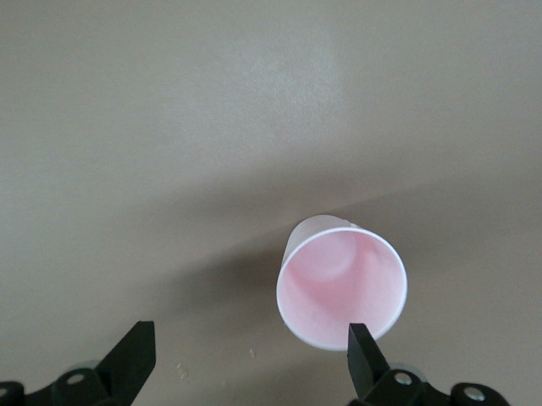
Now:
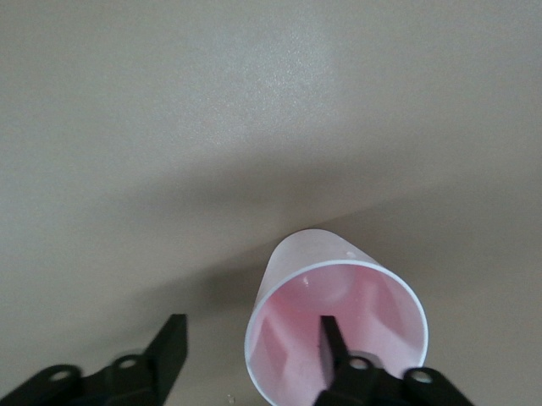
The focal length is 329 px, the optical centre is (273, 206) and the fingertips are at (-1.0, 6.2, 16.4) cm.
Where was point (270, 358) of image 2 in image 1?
[293, 306]
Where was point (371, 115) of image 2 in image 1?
[372, 127]
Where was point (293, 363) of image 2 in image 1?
[308, 312]
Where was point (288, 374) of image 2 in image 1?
[305, 318]
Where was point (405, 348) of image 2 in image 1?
[392, 298]
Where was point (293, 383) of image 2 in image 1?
[308, 323]
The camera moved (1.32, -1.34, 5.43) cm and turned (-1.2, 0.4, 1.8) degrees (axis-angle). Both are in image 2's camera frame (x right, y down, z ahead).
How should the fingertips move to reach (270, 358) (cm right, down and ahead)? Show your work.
Match in image 1: (293, 306)
Lens distortion: small
Corrected for the turn = (293, 306) rotated by (1.2, -0.4, -1.8) degrees = (294, 298)
Shift in y = 298 - 358 = -60 px
Pixels from centre = 298 - 206 = 92 px
Depth = (focal length × move down - pixels from centre × move ahead) / shift = (329 × (-1.34) - 92 × 5.43) / (-60) = (-440.86 - 499.56) / (-60) = -940.42 / (-60) = 15.7 cm
Right of the camera = (x - centre x) × depth / focal length = (270 - 273) × 15.7 / 329 = -0.1 cm
Down from the camera = (y - centre y) × depth / focal length = (358 - 206) × 15.7 / 329 = 7.3 cm
From the fingertips = (right, down, depth) - fingertips = (-0.1, 7.3, 15.7) - (-1.0, 6.2, 16.4) = (0.9, 1.1, -0.7) cm
If I closed now, would that point be between the fingertips? maybe
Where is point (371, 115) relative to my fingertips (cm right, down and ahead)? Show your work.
Match in image 1: (372, 127)
Lens distortion: small
Corrected for the turn = (372, 127) rotated by (1.2, -0.4, -1.8) degrees = (367, 117)
Shift in x = 367 - 371 = -4 px, too small to triangulate
Depth ≈ 19.5 cm
Right of the camera = (x - centre x) × depth / focal length = (371 - 273) × 19.5 / 329 = 5.8 cm
Down from the camera = (y - centre y) × depth / focal length = (115 - 206) × 19.5 / 329 = -5.4 cm
From the fingertips = (right, down, depth) - fingertips = (5.8, -5.4, 19.5) - (-1.0, 6.2, 16.4) = (6.8, -11.6, 3.1) cm
If I closed now, would that point be between the fingertips? no
